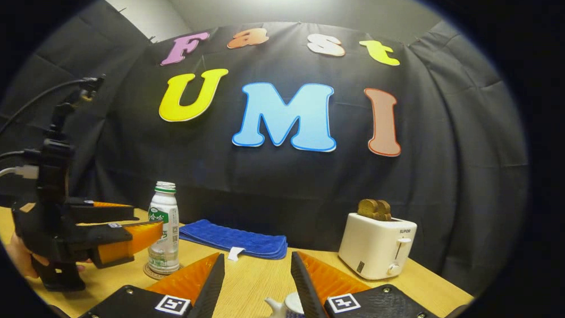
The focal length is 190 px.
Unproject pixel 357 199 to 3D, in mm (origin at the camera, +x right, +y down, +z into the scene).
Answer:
(263, 146, 568)

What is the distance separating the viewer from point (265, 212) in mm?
585

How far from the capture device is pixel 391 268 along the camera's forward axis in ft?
0.906

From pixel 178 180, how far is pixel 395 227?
0.734 meters

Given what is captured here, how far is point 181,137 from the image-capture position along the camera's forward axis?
652 mm

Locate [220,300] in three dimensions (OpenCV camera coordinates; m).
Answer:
(-0.089, 0.259, 0.191)

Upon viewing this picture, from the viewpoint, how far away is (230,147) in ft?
2.079

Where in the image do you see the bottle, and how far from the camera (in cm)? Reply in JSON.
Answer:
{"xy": [168, 227], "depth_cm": 22.1}

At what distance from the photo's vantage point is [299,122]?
2.079 feet

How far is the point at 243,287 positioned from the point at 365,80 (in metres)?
0.906

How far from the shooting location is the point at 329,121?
627 millimetres

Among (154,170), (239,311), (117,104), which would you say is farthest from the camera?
(117,104)

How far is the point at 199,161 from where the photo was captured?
632mm

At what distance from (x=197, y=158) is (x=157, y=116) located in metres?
0.338

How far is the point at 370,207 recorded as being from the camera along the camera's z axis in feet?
1.388

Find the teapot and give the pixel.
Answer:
(289,316)

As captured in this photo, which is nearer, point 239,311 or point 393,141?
point 239,311

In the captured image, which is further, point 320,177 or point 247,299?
point 320,177

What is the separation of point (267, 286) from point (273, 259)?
145mm
